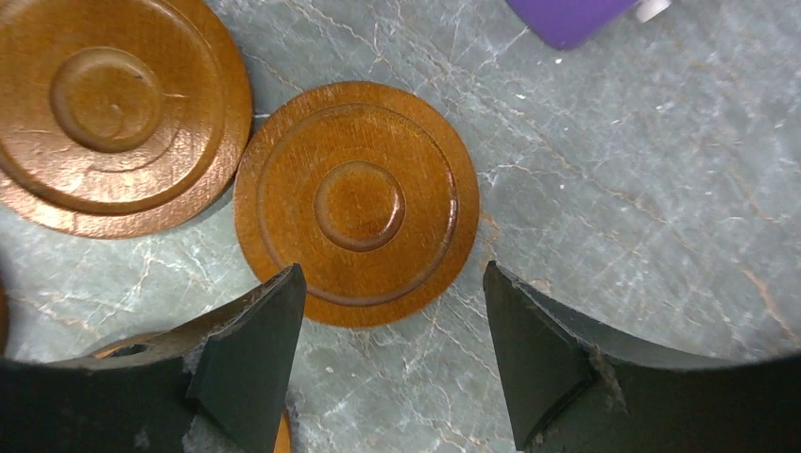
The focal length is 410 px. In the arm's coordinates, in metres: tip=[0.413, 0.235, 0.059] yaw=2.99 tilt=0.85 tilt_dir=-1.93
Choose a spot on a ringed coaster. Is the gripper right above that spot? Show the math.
Ringed coaster: pixel (357, 184)
Spot straight below the gripper: (376, 259)
Error right in the image: about -0.008 m
Error up in the image: about 0.034 m
Image right, in the arm's axes = (cos(yaw), sin(yaw)) = (cos(2.99), sin(2.99)) = (-0.989, 0.151)
Image up, in the arm's axes = (-sin(yaw), cos(yaw)) = (-0.151, -0.989)
Move = error right * image right + error up * image up = -0.008 * (-0.989, 0.151) + 0.034 * (-0.151, -0.989) = (0.003, -0.035) m
New position = tip + move = (0.413, 0.235) + (0.003, -0.035) = (0.416, 0.200) m
Length of the move = sqrt(0.003^2 + (-0.035)^2) = 0.035 m
Lined up (within 0.02 m)? 0.035 >= 0.02, so no
